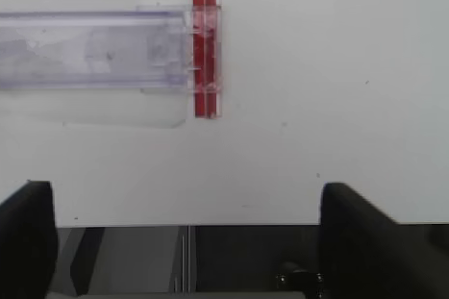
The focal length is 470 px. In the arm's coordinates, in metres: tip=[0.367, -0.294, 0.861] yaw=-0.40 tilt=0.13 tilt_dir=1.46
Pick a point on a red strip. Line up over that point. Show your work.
Red strip: pixel (203, 75)
Going straight down, the gripper lands at: (194, 106)
Gap right in the image ~ 0.004 m
Gap up in the image ~ 0.015 m
Image right, in the arm's axes = (cos(yaw), sin(yaw)) = (cos(-0.40), sin(-0.40)) = (0.921, -0.389)
Image up, in the arm's axes = (-sin(yaw), cos(yaw)) = (0.389, 0.921)
Move = gap right * image right + gap up * image up = 0.004 * (0.921, -0.389) + 0.015 * (0.389, 0.921) = (0.010, 0.012) m
Target = tip + move = (0.367, -0.294) + (0.010, 0.012) = (0.377, -0.282) m
Length of the move = sqrt(0.010**2 + 0.012**2) = 0.016 m
Lined up to begin with (within 0.02 m)? 0.016 < 0.02, so yes
